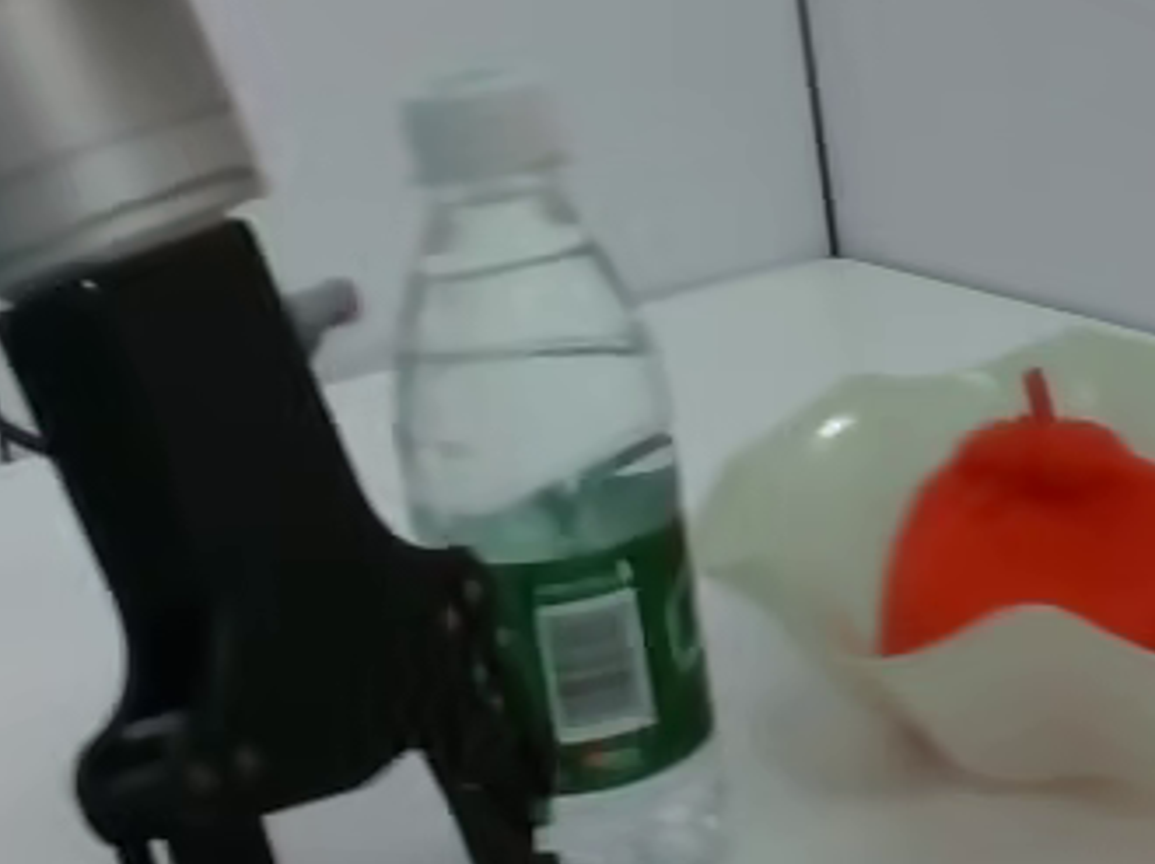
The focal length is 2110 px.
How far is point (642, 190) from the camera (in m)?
1.00
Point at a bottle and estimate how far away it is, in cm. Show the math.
Pixel: (551, 540)
Edge pixels: (412, 514), (679, 476)
Span in the image = sqrt((679 - 412)**2 + (514 - 476)**2) = 270 px
Physical span ~ 5.7 cm
Distance = focal length * physical span / span in the image = 2110 * 5.7 / 270 = 44.5 cm
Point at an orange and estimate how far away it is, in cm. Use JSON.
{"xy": [1058, 547], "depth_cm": 48.7}
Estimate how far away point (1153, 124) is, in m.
0.80
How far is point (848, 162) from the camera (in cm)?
101.1
